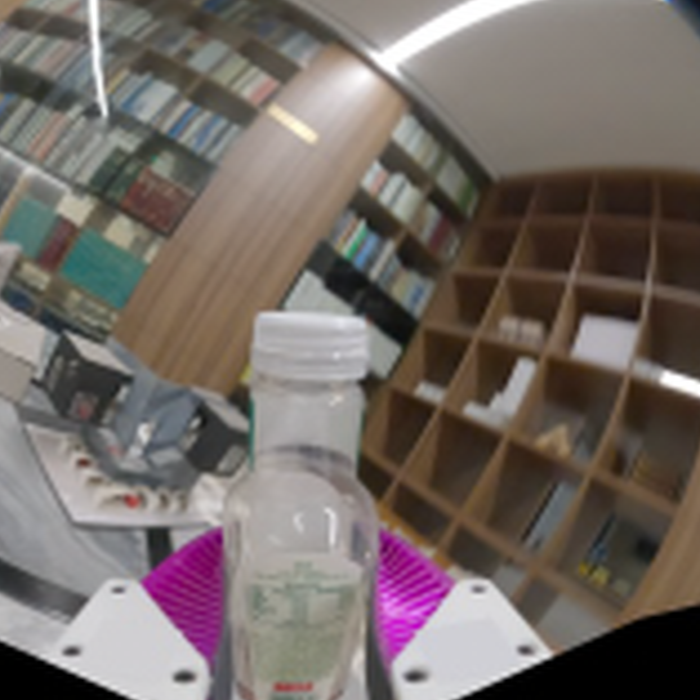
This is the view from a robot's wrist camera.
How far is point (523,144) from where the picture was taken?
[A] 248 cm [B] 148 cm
A
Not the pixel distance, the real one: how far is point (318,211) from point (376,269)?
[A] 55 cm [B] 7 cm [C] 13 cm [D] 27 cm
A
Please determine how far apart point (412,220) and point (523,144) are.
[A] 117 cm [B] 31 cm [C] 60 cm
A
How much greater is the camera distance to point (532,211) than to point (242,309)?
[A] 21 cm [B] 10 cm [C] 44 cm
C
